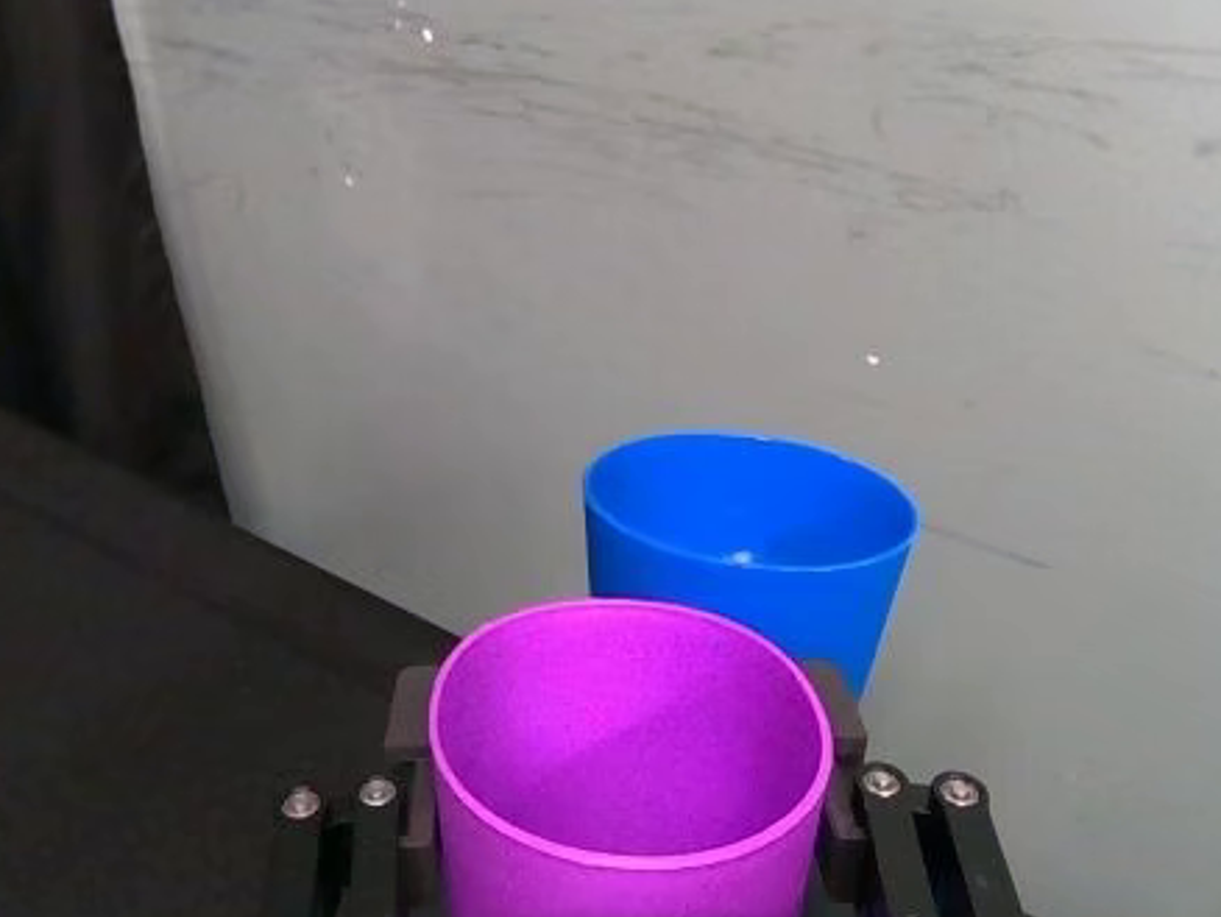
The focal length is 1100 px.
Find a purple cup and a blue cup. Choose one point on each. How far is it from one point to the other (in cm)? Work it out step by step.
Purple cup: pixel (631, 751), depth ≈ 16.6 cm
Blue cup: pixel (773, 533), depth ≈ 24.4 cm
Offset across the image ≈ 4.3 cm
Depth offset = 24.4 - 16.6 = 7.8 cm
Total distance = √(offset across the image² + depth offset²) = √(4.3² + 7.8²) = 8.9 cm
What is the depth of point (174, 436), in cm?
93.8
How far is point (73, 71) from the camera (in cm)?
82.8
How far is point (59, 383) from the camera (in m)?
0.880
